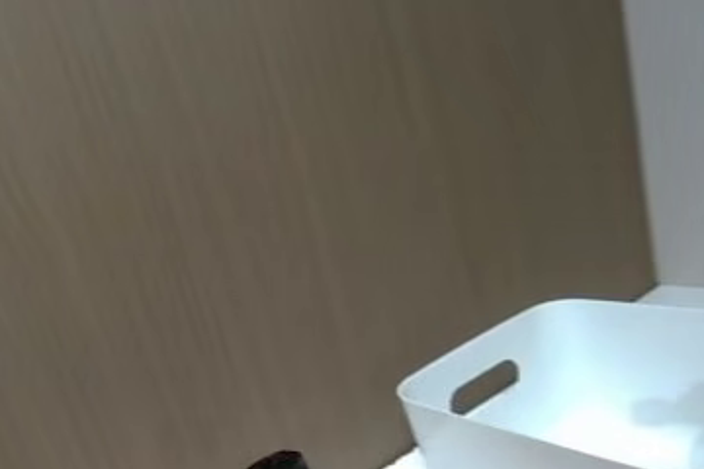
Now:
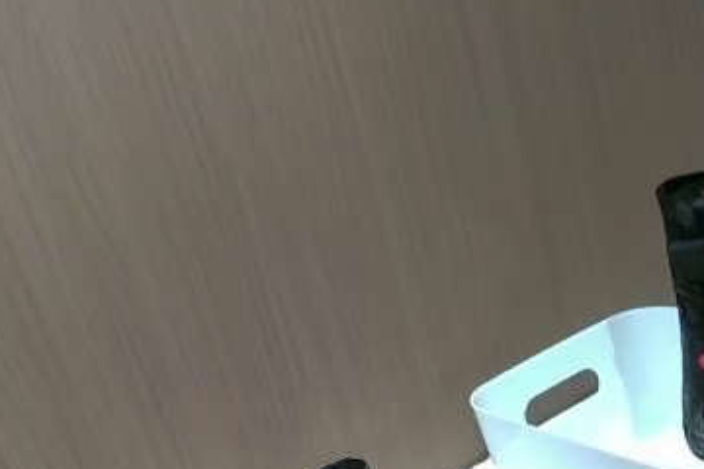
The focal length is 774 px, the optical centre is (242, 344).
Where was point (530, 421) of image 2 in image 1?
[455, 410]
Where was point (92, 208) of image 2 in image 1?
[16, 203]
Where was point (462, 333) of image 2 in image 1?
[388, 326]
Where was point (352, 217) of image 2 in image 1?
[279, 212]
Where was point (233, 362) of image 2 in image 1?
[163, 359]
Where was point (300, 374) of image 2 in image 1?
[230, 369]
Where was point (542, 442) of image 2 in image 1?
[469, 430]
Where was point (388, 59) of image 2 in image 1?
[311, 55]
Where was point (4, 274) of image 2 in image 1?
out of view
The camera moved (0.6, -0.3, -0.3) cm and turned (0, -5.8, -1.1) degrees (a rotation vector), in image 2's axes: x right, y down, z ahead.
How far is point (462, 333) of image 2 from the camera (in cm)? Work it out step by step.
Match in image 1: (388, 326)
Lens distortion: small
Corrected for the turn = (388, 326) rotated by (0, 5.8, 1.1) degrees = (471, 329)
Parallax in x = 471 - 462 = 9 px, too small to triangulate
Estimated depth ≈ 67.5 cm
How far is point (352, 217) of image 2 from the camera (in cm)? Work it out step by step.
Match in image 1: (279, 212)
Lens distortion: small
Corrected for the turn = (279, 212) rotated by (0, 5.8, 1.1) degrees = (361, 212)
Parallax in x = 361 - 352 = 9 px, too small to triangulate
Estimated depth ≈ 61.1 cm
